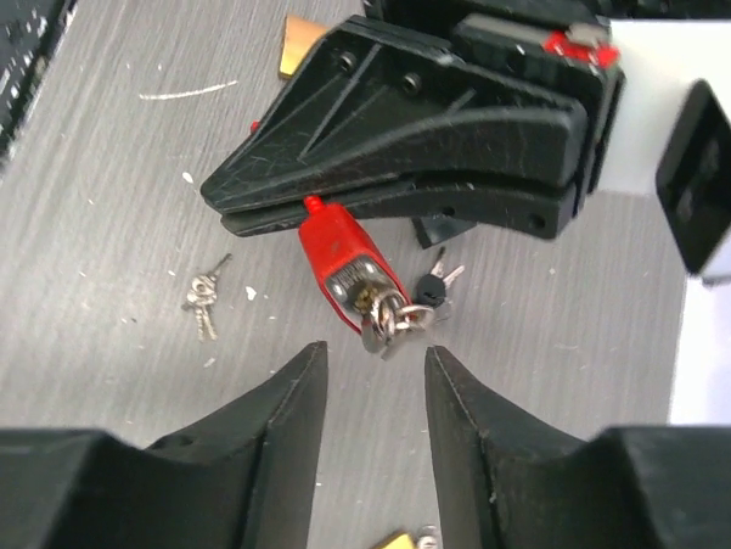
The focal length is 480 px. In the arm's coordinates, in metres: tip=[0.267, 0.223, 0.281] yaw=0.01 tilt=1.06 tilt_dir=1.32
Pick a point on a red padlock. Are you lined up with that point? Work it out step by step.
Red padlock: pixel (341, 274)
Going straight down, the gripper lands at: (246, 359)
Offset right in the picture ≈ -0.018 m (measured parallel to the ground, though from here the point appears right of the landing spot)
Offset up in the picture ≈ 0.021 m
Picture right, in the arm's axes = (cos(yaw), sin(yaw)) = (cos(0.01), sin(0.01)) = (1.000, 0.010)
Picture up, in the arm's axes = (-sin(yaw), cos(yaw)) = (-0.010, 1.000)
Move = offset right × picture right + offset up × picture up = -0.018 × (1.000, 0.010) + 0.021 × (-0.010, 1.000) = (-0.018, 0.021) m
Target = tip + move = (0.267, 0.223) + (-0.018, 0.021) = (0.249, 0.244) m
Distance to move = √((-0.018)² + 0.021²) = 0.028 m
Lined up (within 0.02 m)? 0.028 ≥ 0.02, so no
